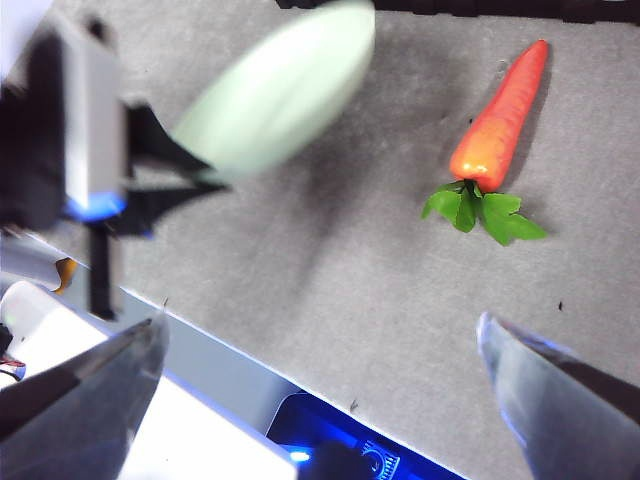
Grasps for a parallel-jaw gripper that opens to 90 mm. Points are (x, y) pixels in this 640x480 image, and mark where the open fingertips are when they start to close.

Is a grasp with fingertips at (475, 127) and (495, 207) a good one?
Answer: No

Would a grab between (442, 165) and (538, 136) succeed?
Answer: Yes

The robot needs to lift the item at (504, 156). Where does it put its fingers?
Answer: [[453, 141], [540, 134]]

